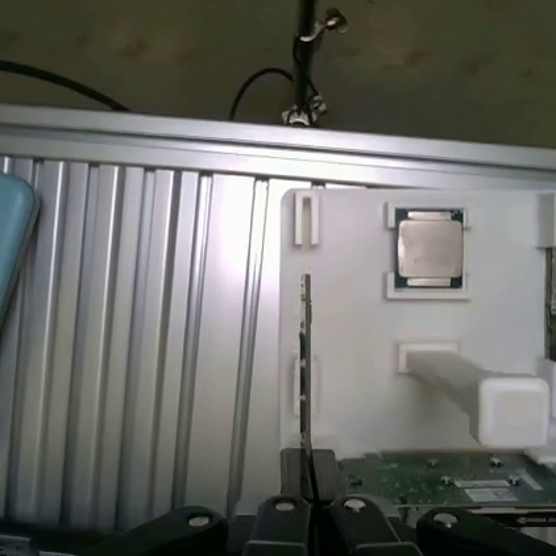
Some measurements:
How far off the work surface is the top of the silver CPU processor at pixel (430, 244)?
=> 2.2 centimeters
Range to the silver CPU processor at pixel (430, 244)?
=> 34.2 centimeters
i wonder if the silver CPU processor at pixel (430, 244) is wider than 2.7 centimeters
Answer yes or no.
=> yes
